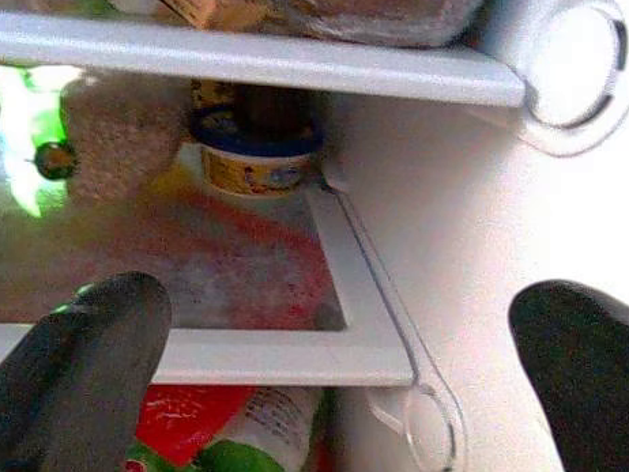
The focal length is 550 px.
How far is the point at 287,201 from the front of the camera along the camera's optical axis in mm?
451

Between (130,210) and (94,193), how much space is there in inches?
1.12

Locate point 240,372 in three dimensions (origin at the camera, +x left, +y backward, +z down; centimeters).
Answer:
(3.8, -27.9, 7.0)

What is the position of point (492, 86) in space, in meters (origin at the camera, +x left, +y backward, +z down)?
(-0.060, -0.191, -0.051)

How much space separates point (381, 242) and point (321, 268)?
0.061 m

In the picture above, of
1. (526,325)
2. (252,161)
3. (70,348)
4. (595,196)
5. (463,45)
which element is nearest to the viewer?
(70,348)

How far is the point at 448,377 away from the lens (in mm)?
254

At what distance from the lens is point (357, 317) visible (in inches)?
12.82

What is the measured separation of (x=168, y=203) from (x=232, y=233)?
0.061 meters

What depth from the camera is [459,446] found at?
24.4cm

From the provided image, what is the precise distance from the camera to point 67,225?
376mm

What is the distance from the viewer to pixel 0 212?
0.375m

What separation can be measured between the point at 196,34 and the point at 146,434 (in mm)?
232

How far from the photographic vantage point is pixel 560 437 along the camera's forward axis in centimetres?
9.0

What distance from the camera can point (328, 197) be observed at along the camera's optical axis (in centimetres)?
45.1

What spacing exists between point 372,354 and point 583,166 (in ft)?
0.514

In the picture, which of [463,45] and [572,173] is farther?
[463,45]

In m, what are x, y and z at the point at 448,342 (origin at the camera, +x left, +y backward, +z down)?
(-0.062, -0.255, 0.049)

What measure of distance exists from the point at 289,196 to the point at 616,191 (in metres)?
0.310

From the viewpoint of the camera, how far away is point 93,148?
39.7 centimetres

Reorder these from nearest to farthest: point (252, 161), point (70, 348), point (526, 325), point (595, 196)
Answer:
point (70, 348), point (526, 325), point (595, 196), point (252, 161)

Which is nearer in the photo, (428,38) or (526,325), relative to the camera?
(526,325)
